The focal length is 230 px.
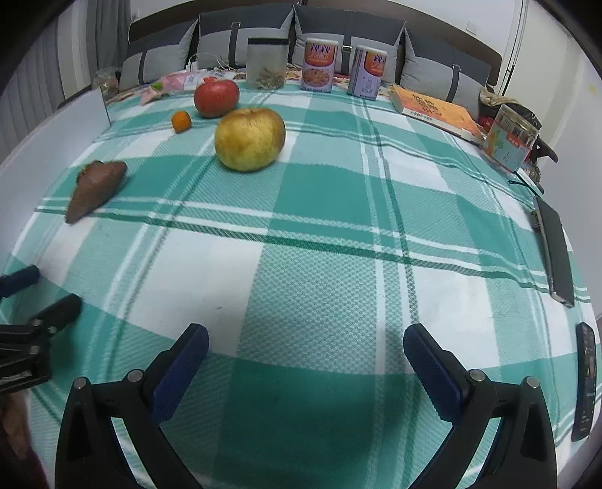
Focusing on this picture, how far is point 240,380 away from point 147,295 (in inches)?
3.10

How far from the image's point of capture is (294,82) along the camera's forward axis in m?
0.424

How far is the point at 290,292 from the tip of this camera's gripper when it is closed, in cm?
2.0

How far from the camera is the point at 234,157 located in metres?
0.173

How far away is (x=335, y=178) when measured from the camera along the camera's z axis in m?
0.200

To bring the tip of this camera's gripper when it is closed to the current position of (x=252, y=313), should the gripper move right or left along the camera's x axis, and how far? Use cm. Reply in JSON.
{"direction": "left", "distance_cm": 3.0}

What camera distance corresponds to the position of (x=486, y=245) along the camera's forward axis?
17.3 centimetres

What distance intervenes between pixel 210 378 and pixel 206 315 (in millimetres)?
36

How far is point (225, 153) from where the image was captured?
17.2cm

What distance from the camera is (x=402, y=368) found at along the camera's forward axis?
111 mm

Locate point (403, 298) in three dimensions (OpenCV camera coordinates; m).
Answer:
(0.063, 0.025, 0.137)

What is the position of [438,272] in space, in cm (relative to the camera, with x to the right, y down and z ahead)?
(9.9, 1.0, 15.1)

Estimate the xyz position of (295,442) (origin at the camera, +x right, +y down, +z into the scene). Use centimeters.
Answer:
(-0.4, 8.9, 8.6)

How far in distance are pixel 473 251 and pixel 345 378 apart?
0.158m

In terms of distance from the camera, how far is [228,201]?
0.173 m

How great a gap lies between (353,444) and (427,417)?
1.78 inches

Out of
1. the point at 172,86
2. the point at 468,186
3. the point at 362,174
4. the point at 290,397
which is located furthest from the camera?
the point at 172,86

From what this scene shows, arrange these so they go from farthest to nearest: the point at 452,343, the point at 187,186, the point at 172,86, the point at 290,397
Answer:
the point at 172,86
the point at 187,186
the point at 452,343
the point at 290,397

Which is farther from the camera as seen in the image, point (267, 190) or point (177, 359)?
point (267, 190)

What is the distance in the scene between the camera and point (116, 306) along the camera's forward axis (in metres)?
0.112

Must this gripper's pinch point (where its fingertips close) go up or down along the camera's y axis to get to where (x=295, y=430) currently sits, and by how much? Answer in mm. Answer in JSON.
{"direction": "down", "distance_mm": 47}

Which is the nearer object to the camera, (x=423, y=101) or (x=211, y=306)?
(x=211, y=306)

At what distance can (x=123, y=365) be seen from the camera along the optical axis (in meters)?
0.093

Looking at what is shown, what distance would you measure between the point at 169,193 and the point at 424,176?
0.262 meters

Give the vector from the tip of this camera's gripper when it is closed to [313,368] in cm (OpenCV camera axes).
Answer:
(0.3, 2.0, -1.9)

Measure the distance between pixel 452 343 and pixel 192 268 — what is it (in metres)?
0.175

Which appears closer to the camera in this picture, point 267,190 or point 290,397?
point 290,397
